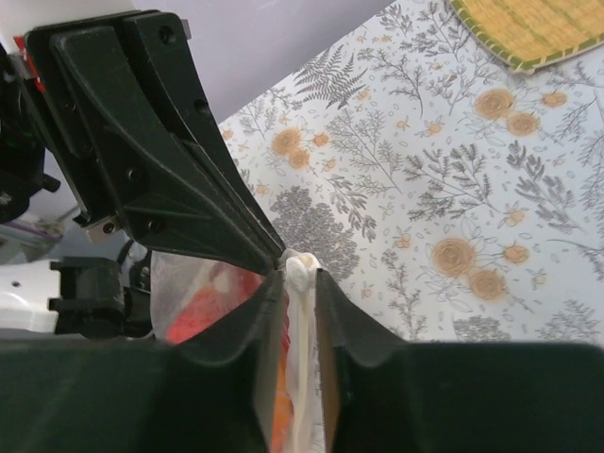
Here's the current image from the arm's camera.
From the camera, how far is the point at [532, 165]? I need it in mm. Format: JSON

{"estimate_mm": 365}

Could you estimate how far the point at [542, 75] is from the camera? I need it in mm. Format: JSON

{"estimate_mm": 395}

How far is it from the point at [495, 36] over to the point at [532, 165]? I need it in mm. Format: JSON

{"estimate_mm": 172}

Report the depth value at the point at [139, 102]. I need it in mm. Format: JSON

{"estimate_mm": 151}

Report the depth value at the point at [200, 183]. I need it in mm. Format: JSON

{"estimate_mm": 157}

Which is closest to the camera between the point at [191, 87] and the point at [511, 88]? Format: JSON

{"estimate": "point at [191, 87]"}

